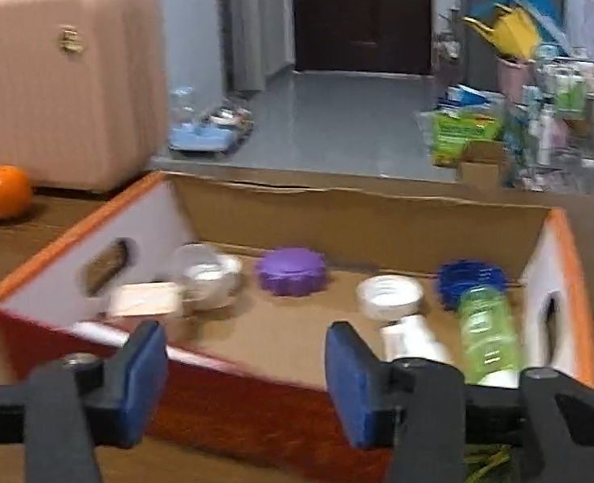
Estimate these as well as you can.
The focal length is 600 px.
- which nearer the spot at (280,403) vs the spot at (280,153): the spot at (280,403)
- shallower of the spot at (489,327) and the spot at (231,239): the spot at (489,327)
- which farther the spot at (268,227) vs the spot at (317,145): the spot at (317,145)
